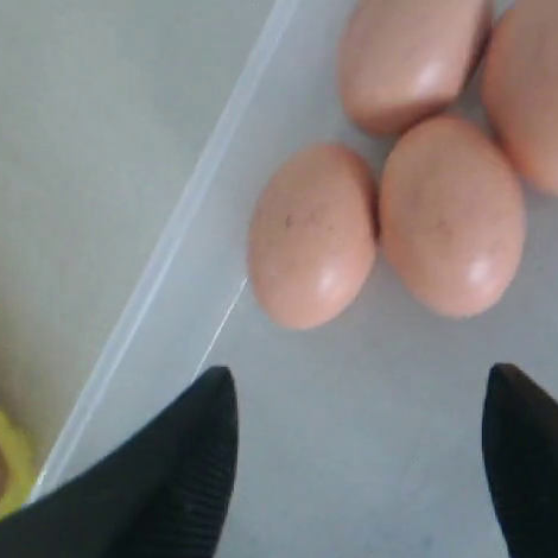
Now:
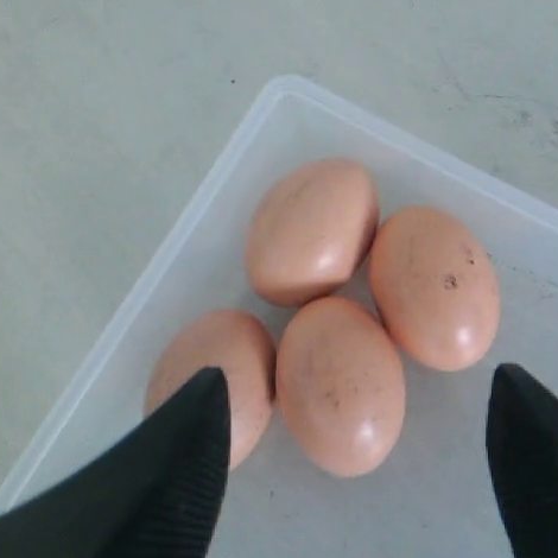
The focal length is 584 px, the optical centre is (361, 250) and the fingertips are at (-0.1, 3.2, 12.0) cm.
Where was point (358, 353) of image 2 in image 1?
[468, 181]
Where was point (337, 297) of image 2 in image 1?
[445, 117]
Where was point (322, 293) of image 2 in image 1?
[428, 113]
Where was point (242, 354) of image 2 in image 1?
[342, 191]
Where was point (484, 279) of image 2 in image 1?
out of view
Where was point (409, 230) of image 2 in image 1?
[532, 21]
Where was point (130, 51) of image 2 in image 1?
out of view
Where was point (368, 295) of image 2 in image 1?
[482, 109]
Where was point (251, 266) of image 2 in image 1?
[345, 89]
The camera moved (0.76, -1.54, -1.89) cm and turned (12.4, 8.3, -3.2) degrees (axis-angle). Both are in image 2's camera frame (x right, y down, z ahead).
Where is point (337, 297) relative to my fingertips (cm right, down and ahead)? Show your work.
Same point in image 1: (445, 117)
Lens distortion: small
Without the rotation = (445, 117) rotated by (-12.4, -8.3, 3.2) degrees = (362, 249)
Disparity in y = 249 - 297 = -48 px
Pixels from centre = 249 - 250 = -1 px
Depth = (focal length * move down - pixels from centre * move ahead) / disparity = (584 * (-1.54) - (-1) * (-1.89)) / (-48) = (-899.36 - 1.89) / (-48) = -901.25 / (-48) = 18.8 cm
Right of the camera = (x - centre x) * depth / focal length = (337 - 361) * 18.8 / 584 = -0.8 cm
Down from the camera = (y - centre y) * depth / focal length = (297 - 250) * 18.8 / 584 = 1.5 cm
From the fingertips = (right, down, depth) - fingertips = (-0.8, 1.5, 18.8) - (-0.1, 3.2, 12.0) = (-0.7, -1.7, 6.8) cm
If I closed now, would that point be between the fingertips? no
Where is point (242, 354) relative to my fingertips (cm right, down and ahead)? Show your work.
Same point in image 1: (342, 191)
Lens distortion: small
Without the rotation = (342, 191) rotated by (-12.4, -8.3, 3.2) degrees = (256, 315)
Disparity in y = 315 - 354 = -39 px
Pixels from centre = 315 - 250 = 65 px
Depth = (focal length * move down - pixels from centre * move ahead) / disparity = (584 * (-1.54) - 65 * (-1.89)) / (-39) = (-899.36 - (-122.85)) / (-39) = -776.51 / (-39) = 19.9 cm
Right of the camera = (x - centre x) * depth / focal length = (242 - 361) * 19.9 / 584 = -4.1 cm
Down from the camera = (y - centre y) * depth / focal length = (354 - 250) * 19.9 / 584 = 3.5 cm
From the fingertips = (right, down, depth) - fingertips = (-4.1, 3.5, 19.9) - (-0.1, 3.2, 12.0) = (-4.0, 0.3, 7.9) cm
If I closed now, would that point be between the fingertips? no
